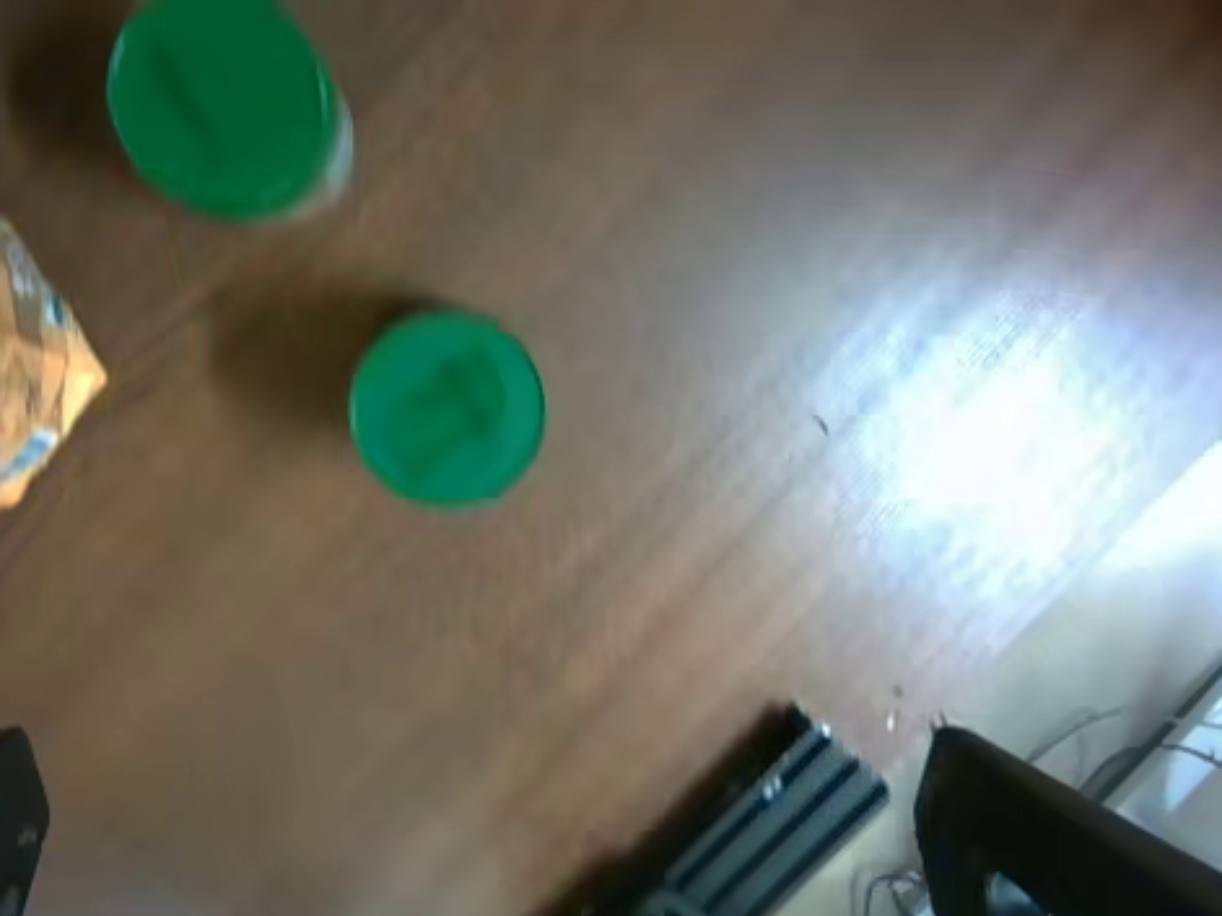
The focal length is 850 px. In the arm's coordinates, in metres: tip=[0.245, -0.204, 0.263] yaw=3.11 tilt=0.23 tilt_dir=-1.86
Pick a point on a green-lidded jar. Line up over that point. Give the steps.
Green-lidded jar: pixel (450, 387)
Where the gripper would land: (458, 454)
Offset right in the image ≈ -0.003 m
Offset up in the image ≈ 0.022 m
Image right, in the arm's axes = (cos(yaw), sin(yaw)) = (cos(3.11), sin(3.11)) = (-1.000, 0.032)
Image up, in the arm's axes = (-sin(yaw), cos(yaw)) = (-0.032, -1.000)
Move = offset right · image right + offset up · image up = -0.003 · (-1.000, 0.032) + 0.022 · (-0.032, -1.000) = (0.002, -0.022) m
Target = tip + move = (0.245, -0.204) + (0.002, -0.022) = (0.247, -0.226) m
Length of the move = √(0.002² + (-0.022)²) = 0.022 m
Lined up before moving (within 0.02 m)? 0.022 ≥ 0.02, so no
